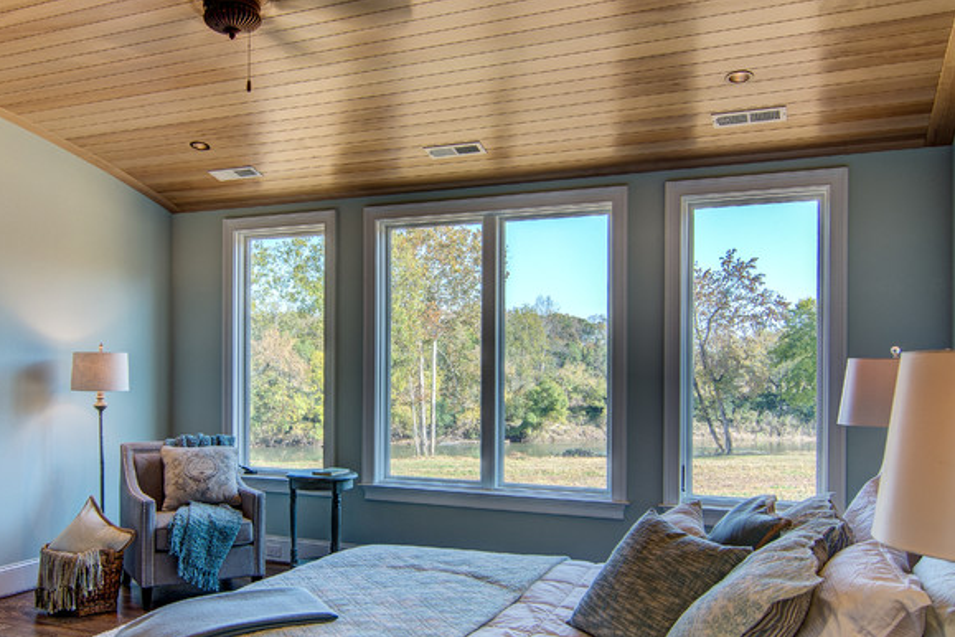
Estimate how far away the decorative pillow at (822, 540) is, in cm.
224.8
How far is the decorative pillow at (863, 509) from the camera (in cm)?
253.1
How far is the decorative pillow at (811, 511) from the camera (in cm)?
259.8
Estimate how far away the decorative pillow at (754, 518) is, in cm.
254.7
